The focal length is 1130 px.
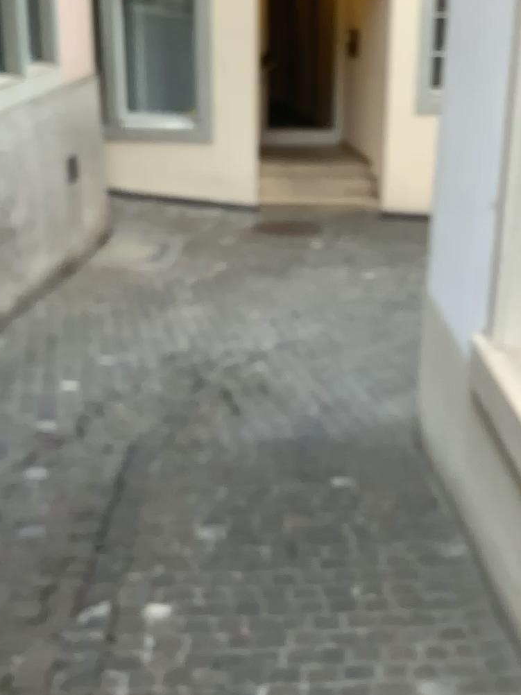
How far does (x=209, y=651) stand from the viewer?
3.21 metres

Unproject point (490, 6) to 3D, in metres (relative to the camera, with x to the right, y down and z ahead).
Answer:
(0.81, -1.20, 4.00)

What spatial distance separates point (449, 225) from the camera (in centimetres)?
447

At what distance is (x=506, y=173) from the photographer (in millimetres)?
3588

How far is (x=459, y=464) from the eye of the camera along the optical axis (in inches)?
165

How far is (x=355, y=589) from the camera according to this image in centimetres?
360

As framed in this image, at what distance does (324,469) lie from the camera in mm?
4702

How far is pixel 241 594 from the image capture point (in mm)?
3579

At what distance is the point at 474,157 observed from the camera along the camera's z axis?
4.16 meters

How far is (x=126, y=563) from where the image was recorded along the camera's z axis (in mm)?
3825
